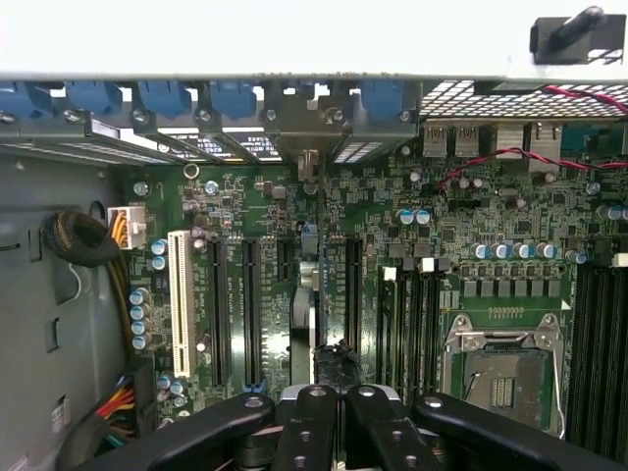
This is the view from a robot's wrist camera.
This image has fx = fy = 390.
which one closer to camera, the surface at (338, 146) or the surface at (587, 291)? the surface at (338, 146)
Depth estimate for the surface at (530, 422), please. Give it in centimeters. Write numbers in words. twenty-four centimetres
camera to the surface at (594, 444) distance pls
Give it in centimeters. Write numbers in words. twenty-five centimetres
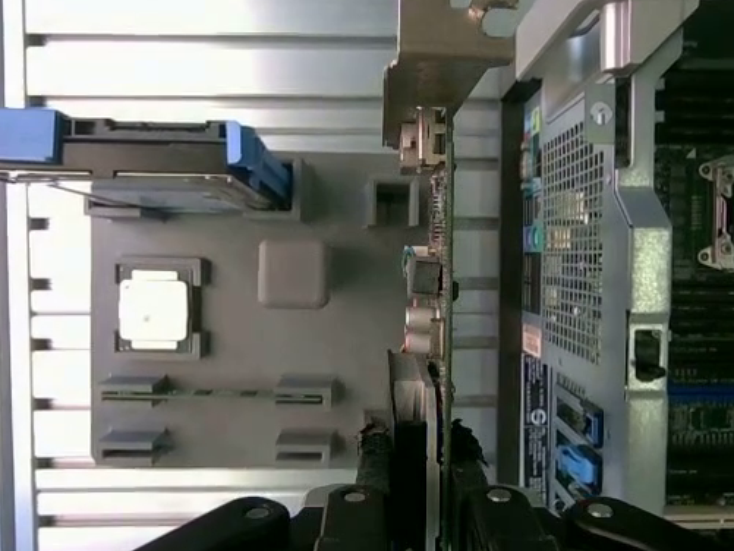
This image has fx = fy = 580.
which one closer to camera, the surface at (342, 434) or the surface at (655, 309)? the surface at (655, 309)
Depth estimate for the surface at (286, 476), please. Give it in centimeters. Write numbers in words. thirty-eight centimetres
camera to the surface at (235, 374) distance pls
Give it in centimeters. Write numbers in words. thirty-eight centimetres
